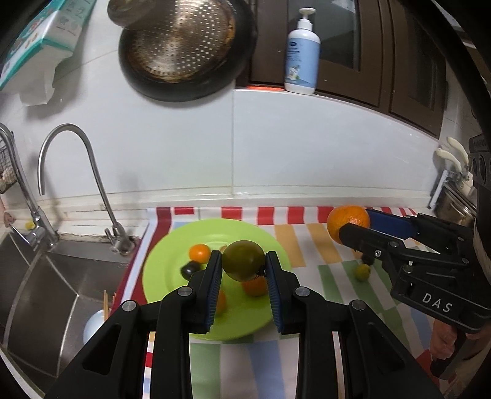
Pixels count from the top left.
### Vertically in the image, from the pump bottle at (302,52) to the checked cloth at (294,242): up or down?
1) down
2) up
1) down

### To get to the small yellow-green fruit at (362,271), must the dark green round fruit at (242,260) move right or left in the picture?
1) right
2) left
1) right

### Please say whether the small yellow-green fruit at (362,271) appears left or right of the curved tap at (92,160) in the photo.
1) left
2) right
2) right

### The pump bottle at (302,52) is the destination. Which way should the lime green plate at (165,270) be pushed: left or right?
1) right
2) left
1) right

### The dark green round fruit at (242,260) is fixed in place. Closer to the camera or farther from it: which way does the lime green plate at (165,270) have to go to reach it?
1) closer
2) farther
1) closer

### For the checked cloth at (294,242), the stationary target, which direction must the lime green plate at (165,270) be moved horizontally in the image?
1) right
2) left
1) right

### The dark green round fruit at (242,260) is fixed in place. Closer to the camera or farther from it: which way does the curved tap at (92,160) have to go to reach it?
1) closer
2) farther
1) closer

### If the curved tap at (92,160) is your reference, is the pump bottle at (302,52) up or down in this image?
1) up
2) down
1) up

